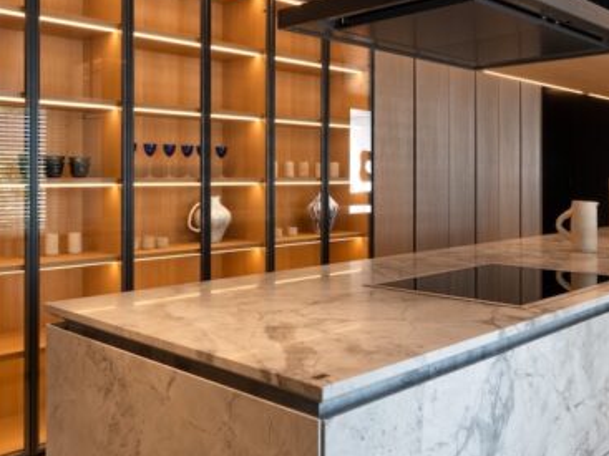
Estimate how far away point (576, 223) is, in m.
3.270
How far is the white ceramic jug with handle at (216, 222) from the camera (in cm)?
395.9
